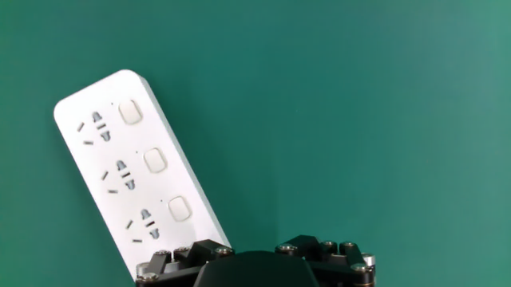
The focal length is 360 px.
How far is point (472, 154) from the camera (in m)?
0.311
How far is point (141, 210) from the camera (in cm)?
28.0
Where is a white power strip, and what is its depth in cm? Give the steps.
Location: (114, 127)
Edges: (93, 198), (183, 153)
Size in the image = sqrt((183 - 93)^2 + (198 - 153)^2) = 101 px
Actual size: about 7.6 cm
Distance = focal length * actual size / size in the image = 360 * 7.6 / 101 = 27.1 cm
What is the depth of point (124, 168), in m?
0.281
